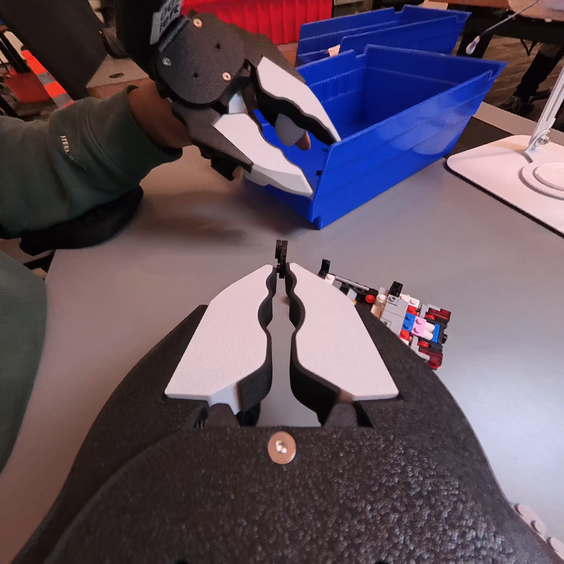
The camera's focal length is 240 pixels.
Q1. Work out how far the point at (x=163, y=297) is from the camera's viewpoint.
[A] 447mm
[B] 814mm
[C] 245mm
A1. C

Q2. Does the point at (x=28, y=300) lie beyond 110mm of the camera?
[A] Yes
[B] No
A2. A

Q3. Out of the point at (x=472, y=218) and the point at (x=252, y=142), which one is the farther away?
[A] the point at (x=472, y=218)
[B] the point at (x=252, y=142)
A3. A

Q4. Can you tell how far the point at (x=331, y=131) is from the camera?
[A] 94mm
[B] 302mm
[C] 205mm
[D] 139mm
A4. C

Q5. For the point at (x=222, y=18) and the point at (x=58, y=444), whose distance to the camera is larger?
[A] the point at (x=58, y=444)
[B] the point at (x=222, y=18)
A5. B

